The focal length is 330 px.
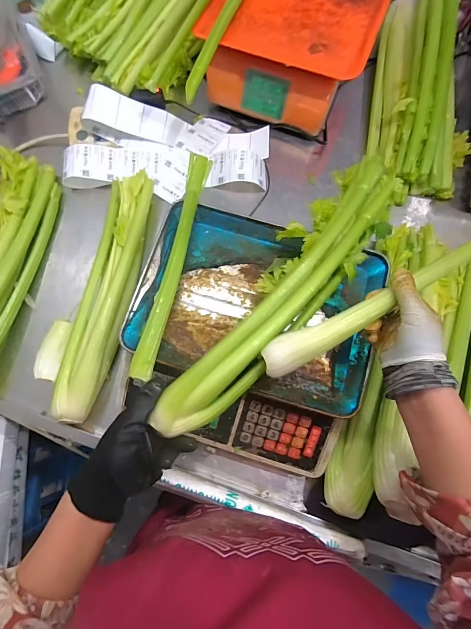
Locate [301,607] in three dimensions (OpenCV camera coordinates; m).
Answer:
(0.042, 0.185, 0.200)

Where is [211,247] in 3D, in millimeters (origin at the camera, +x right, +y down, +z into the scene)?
(-36, -96, 486)

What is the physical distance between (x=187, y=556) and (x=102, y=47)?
0.820 meters

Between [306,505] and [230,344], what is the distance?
291 mm

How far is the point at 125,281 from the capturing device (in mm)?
544

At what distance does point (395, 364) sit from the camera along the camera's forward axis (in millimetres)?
351

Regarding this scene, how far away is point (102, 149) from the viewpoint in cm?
60.5

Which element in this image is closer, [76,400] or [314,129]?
[76,400]

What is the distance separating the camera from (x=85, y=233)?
60.6cm

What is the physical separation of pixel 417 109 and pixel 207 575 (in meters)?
0.733

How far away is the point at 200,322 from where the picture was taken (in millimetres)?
456

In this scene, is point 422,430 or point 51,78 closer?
point 422,430

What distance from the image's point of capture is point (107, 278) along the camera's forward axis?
0.539 metres

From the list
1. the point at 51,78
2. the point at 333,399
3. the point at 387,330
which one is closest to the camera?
the point at 387,330

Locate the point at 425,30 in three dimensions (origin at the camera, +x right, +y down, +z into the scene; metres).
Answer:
(0.338, -0.504, 0.622)

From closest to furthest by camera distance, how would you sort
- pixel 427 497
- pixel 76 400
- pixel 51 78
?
pixel 427 497 < pixel 76 400 < pixel 51 78

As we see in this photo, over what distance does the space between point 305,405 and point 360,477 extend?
0.128 meters

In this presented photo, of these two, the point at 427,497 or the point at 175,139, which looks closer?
the point at 427,497

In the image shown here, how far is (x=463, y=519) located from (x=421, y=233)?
445mm

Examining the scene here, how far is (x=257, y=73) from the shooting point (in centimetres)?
60.0

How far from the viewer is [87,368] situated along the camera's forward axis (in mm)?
489

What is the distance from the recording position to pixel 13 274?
544 millimetres

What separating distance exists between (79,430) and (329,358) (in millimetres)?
393
